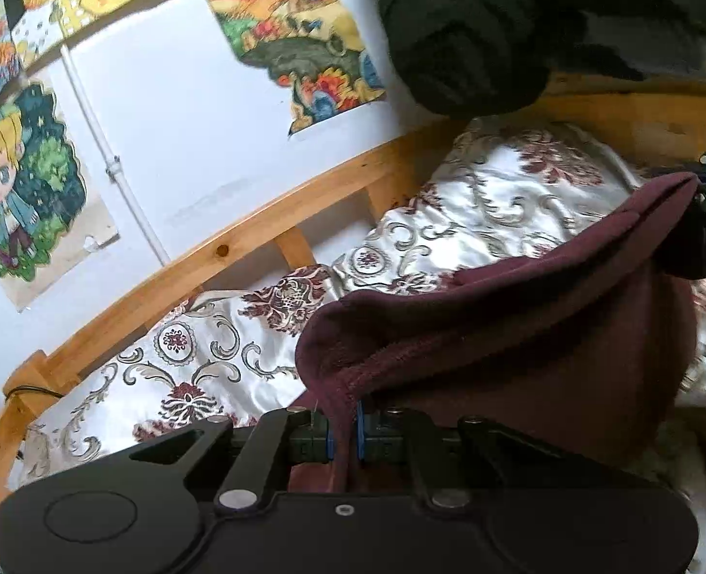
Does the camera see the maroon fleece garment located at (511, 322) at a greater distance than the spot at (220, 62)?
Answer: no
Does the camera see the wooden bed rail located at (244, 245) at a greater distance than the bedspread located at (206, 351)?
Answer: yes
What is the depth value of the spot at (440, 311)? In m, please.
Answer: Looking through the camera, the spot at (440, 311) is about 0.130 meters away.
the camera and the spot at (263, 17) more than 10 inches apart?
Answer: yes
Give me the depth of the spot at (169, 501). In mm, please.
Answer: The z-distance from the camera to the spot at (169, 501) is 52 millimeters.
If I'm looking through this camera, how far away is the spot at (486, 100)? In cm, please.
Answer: From the lens, the spot at (486, 100) is about 44.6 centimeters away.
